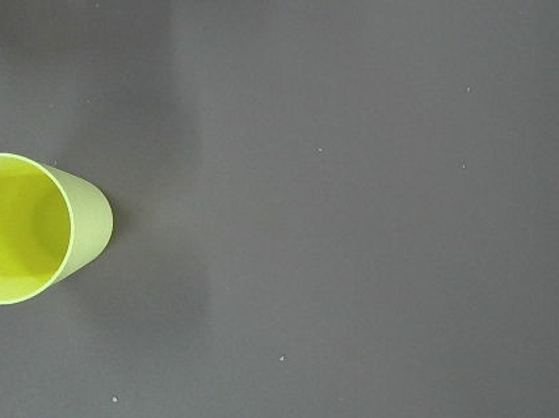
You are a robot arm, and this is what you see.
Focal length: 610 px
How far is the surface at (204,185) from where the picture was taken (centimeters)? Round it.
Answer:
Somewhere near 39cm.
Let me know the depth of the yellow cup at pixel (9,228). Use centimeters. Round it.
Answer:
The yellow cup at pixel (9,228) sits about 38cm away.
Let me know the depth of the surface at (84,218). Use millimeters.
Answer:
343mm.
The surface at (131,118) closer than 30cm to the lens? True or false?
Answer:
False.
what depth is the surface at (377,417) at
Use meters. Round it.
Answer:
Roughly 0.39m from the viewpoint.
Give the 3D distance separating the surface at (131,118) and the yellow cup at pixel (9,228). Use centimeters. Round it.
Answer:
Around 10cm.
